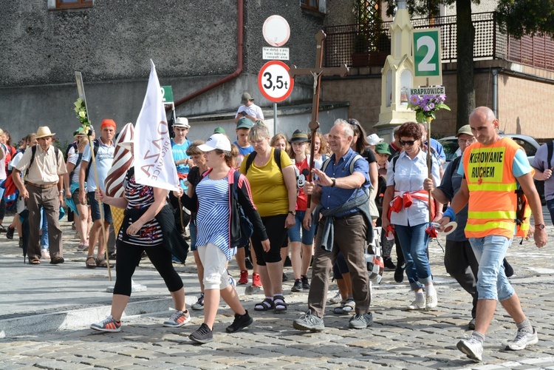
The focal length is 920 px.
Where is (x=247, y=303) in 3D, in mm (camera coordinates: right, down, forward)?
(-302, 1221, 9500)

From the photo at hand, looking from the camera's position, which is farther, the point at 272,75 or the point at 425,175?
the point at 272,75

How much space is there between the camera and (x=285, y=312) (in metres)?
8.86

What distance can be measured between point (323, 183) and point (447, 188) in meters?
1.18

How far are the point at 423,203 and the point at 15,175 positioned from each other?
666 cm

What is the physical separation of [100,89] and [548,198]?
1567cm

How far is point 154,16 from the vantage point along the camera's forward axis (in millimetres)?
24047

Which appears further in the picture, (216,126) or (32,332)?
(216,126)

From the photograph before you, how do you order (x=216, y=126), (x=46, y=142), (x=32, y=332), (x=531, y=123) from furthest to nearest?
1. (x=531, y=123)
2. (x=216, y=126)
3. (x=46, y=142)
4. (x=32, y=332)

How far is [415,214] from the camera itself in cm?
904

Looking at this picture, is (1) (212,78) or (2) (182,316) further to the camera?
(1) (212,78)

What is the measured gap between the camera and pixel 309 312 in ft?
25.6

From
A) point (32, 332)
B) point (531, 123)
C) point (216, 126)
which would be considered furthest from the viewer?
point (531, 123)

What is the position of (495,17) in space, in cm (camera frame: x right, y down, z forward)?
(610, -467, 2561)

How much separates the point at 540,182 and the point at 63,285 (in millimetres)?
13520

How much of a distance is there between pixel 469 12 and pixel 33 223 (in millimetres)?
14940

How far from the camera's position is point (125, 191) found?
815cm

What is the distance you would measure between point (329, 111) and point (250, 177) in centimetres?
1627

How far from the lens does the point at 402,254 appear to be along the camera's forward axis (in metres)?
10.1

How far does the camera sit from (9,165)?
1661 centimetres

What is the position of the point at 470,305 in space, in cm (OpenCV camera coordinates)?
(191, 118, 904)

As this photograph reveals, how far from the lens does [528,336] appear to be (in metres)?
7.03

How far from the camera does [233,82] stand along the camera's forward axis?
76.7 ft
